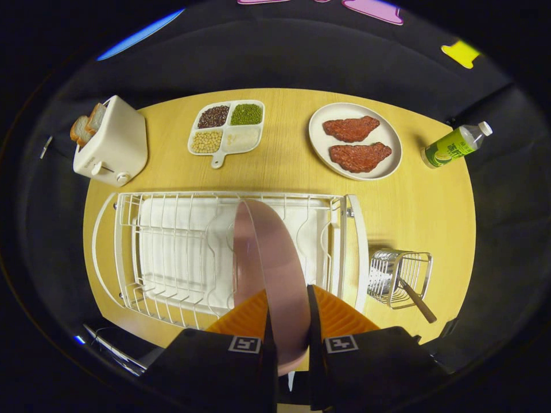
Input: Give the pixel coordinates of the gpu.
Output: gpu not visible
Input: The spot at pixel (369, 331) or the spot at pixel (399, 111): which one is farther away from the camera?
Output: the spot at pixel (399, 111)
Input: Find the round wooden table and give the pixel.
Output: (428, 218)
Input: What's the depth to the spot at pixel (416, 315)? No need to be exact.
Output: 10 inches
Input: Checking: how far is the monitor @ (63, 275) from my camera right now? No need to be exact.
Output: not in frame
